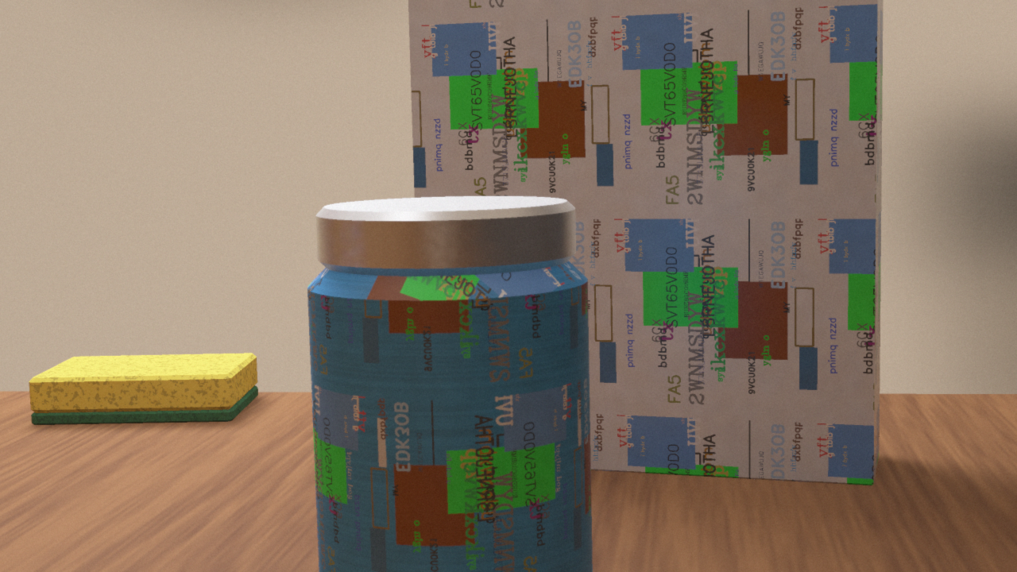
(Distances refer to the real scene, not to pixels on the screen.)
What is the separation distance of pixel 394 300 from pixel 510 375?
32mm

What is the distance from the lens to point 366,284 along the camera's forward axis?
0.321 m

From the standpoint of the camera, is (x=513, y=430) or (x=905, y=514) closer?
(x=513, y=430)

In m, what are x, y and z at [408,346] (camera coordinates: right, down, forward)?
(-0.023, 0.014, 0.316)

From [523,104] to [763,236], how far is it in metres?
0.113

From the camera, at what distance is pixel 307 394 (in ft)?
2.497

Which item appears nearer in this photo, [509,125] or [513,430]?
[513,430]

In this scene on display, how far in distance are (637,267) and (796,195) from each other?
70 mm

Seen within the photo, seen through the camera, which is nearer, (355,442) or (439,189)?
(355,442)

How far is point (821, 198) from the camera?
0.539 metres

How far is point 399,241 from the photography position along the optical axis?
0.316 metres

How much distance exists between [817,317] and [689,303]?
5.2 centimetres

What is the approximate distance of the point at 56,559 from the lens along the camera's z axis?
0.478 meters

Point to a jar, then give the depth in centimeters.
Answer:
(450, 387), 31.6 centimeters

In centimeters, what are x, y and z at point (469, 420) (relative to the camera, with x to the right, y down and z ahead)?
(-0.9, 3.1, 31.7)

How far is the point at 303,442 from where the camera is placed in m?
0.645

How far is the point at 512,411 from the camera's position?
1.051ft

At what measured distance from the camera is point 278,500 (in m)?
0.547
